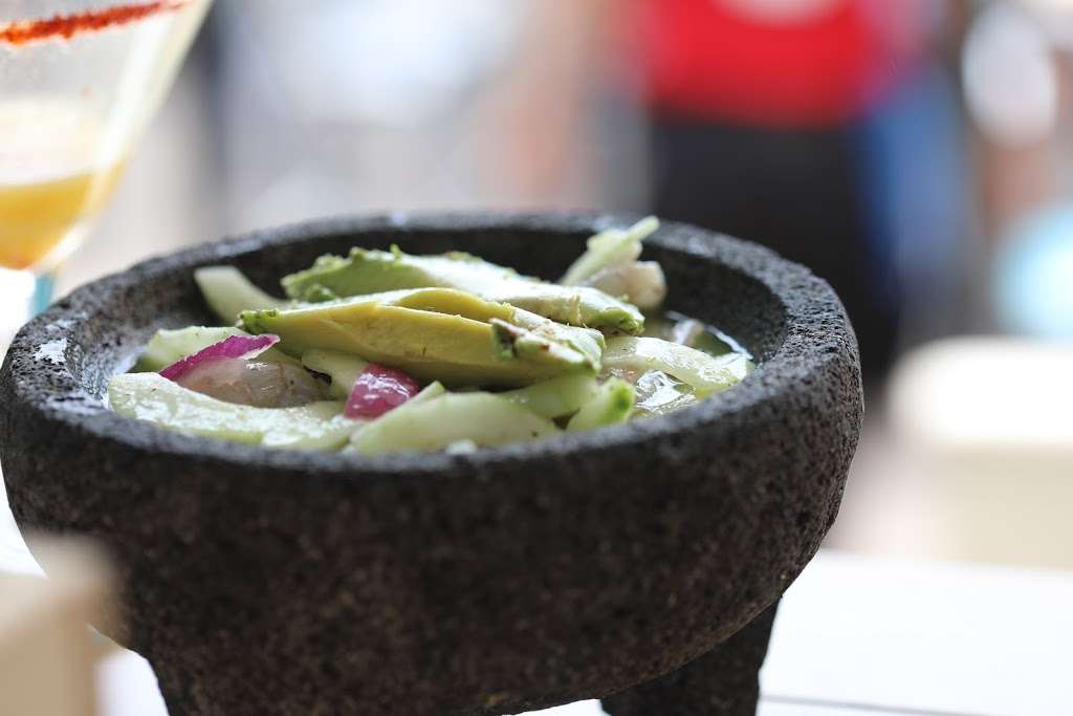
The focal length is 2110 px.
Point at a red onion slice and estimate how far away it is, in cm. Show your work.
Pixel: (221, 353)
Edges: (160, 372), (278, 337)
Size in pixels = √((278 - 160)² + (372 - 337)²) = 123 px
True size ≈ 2.8 cm
Distance = focal length × true size / size in pixels = 2110 × 2.8 / 123 = 48.0 cm
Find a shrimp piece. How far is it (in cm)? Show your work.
Pixel: (256, 384)
Edges: (179, 378), (324, 390)
Size in pixels = √((324 - 179)² + (390 - 378)²) = 145 px
True size ≈ 3.2 cm
Distance = focal length × true size / size in pixels = 2110 × 3.2 / 145 = 46.6 cm
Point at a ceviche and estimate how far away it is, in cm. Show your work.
Pixel: (431, 351)
Edges: (114, 377), (730, 341)
Size in pixels = √((730 - 114)² + (377 - 341)²) = 617 px
True size ≈ 13.6 cm
Distance = focal length × true size / size in pixels = 2110 × 13.6 / 617 = 46.5 cm
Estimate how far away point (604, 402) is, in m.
0.437
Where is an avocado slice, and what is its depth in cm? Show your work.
Pixel: (462, 279)
Edges: (285, 276), (639, 311)
Size in pixels = √((639 - 285)² + (311 - 276)²) = 356 px
True size ≈ 8.3 cm
Distance = focal length × true size / size in pixels = 2110 × 8.3 / 356 = 49.2 cm
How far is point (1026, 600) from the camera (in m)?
0.601
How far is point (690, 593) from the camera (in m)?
0.425
